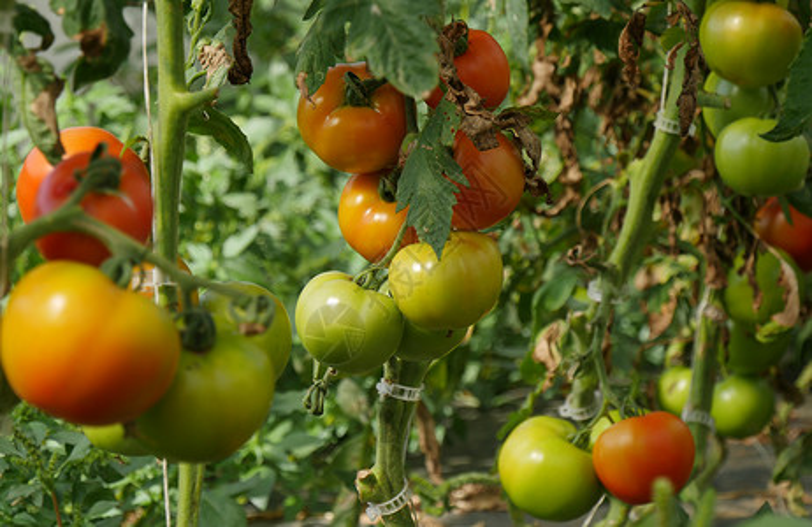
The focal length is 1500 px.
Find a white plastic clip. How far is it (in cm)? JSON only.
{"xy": [399, 390], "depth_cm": 97.0}
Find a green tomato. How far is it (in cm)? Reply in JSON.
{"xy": [211, 401], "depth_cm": 65.6}
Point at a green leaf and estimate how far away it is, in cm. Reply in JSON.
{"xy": [431, 180], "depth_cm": 80.1}
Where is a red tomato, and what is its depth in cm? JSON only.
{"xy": [71, 146], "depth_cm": 74.9}
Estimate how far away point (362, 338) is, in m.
0.852
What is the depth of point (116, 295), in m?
0.626
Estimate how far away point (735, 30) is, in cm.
110.7
